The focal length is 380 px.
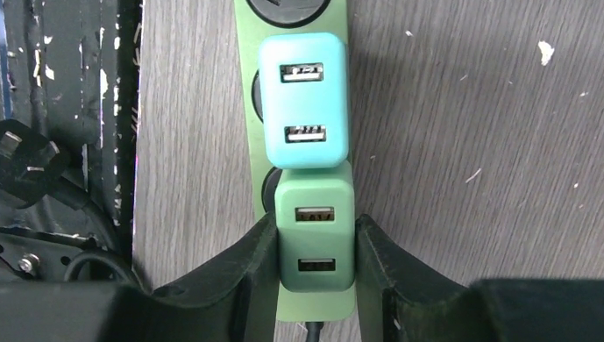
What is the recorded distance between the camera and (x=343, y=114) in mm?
111

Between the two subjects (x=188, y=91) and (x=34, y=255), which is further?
(x=34, y=255)

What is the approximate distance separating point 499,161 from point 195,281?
0.16m

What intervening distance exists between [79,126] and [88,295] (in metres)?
0.20

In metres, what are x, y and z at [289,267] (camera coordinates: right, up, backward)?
(-0.004, -0.032, -0.126)

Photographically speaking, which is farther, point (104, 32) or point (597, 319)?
point (104, 32)

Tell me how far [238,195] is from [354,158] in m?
0.07

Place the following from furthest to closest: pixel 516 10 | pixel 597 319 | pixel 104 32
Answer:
1. pixel 104 32
2. pixel 516 10
3. pixel 597 319

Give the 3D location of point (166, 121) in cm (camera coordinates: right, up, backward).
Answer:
(-7.0, 2.6, -20.1)

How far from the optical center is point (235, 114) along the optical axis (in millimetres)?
195

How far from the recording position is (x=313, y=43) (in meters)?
0.11

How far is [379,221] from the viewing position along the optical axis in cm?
19.9

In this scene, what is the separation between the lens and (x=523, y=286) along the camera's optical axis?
0.105 ft

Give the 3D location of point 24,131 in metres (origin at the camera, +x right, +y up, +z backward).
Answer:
(-0.135, 0.020, -0.193)

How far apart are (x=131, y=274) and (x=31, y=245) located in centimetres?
5.9

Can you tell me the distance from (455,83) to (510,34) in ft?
0.10

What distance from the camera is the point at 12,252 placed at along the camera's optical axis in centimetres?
22.6

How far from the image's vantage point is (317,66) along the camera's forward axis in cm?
10.8

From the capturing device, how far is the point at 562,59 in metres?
0.17

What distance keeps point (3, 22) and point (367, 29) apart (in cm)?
18.0

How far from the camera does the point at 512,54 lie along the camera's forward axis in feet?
0.55

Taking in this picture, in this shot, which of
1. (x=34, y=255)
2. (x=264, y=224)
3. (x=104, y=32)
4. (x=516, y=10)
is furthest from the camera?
(x=34, y=255)
